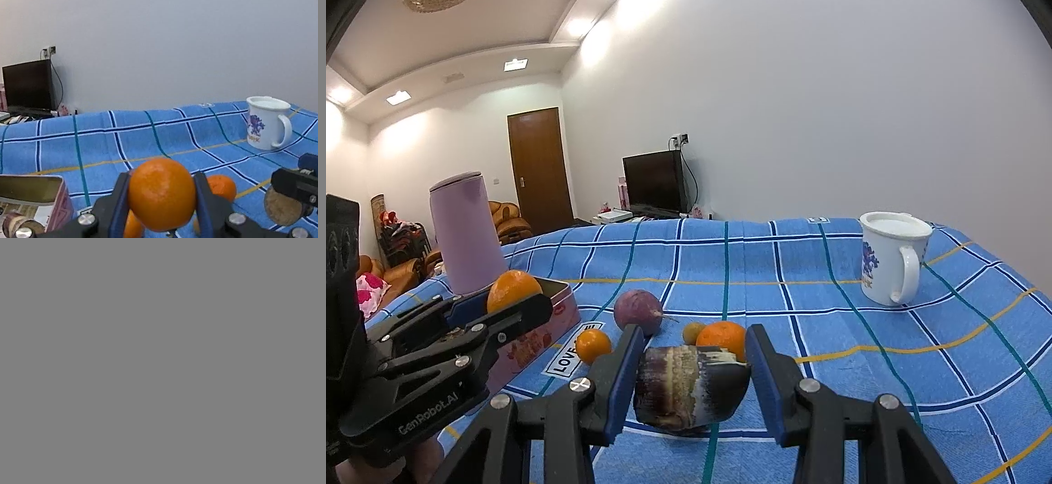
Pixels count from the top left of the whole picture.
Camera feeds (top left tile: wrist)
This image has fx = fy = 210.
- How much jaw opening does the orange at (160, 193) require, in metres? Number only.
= 0.034
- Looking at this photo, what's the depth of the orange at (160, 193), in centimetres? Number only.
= 9.6
